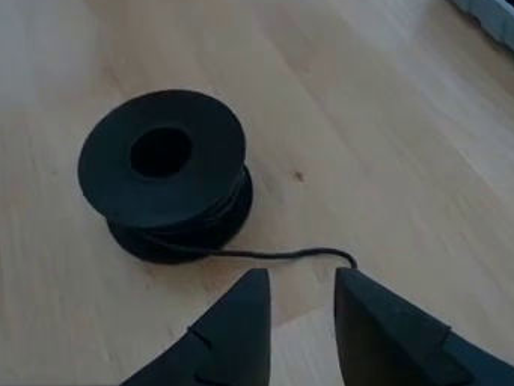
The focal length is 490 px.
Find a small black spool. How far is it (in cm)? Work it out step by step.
Pixel: (163, 172)
Opposite edges: (151, 94), (177, 262)
Span in the image = √((177 - 151)² + (262 - 94)²) = 170 px
Actual span ≈ 7.1 cm
Distance = focal length · actual span / span in the image = 490 · 7.1 / 170 = 20.5 cm
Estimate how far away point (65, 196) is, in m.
0.226
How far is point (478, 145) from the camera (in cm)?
22.3
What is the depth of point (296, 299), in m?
0.191
